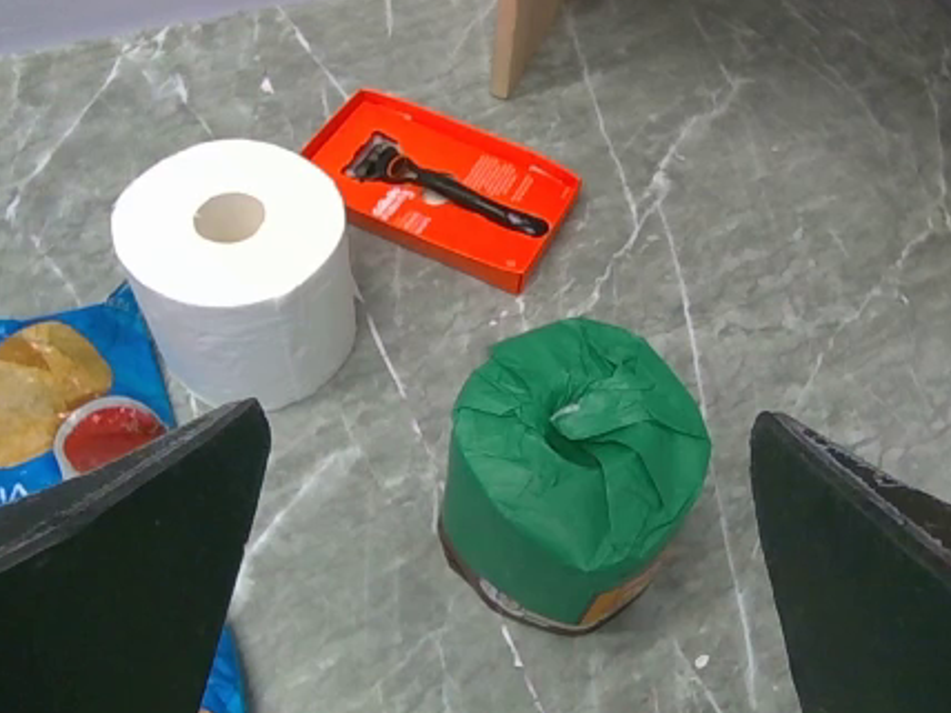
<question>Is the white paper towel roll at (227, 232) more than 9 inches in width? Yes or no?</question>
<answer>no</answer>
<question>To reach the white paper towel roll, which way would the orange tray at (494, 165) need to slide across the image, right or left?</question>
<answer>left</answer>
